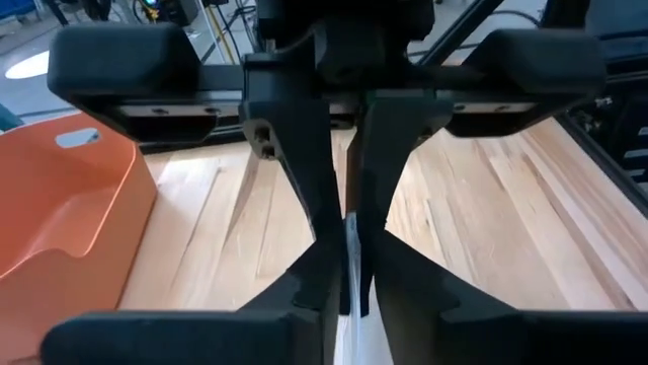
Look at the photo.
how far away is the wrapper located at [350, 266] from the camera in this shot -> 4.5 inches
please estimate depth for pixel [224, 87] -> 4.9 inches
What distance is there between pixel [603, 213] and the wrapper located at [350, 266]? -> 13.5 inches
Does pixel [81, 34] or pixel [566, 215] sit farther from the camera? -> pixel [566, 215]
Range to pixel [601, 238]? -> 12.0 inches
